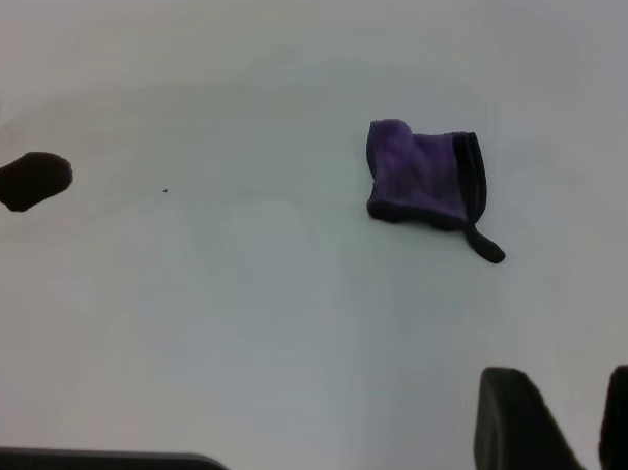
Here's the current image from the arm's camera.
- Quick one: depth of pixel x=300, y=31?
- 71.7cm.
- Depth to pixel x=309, y=156, please.
- 61.5cm.
- Which is closer to where the photo was taken from, pixel x=440, y=75 or pixel x=83, y=334?
- Pixel x=83, y=334.
- farther from camera: pixel x=396, y=37 or pixel x=447, y=179?
- Pixel x=396, y=37.
- Give me the range from the camera to pixel x=459, y=120.
- 63.4cm.
- I'd like to know the distance between pixel x=83, y=334 and pixel x=309, y=156.
- 26.2cm.
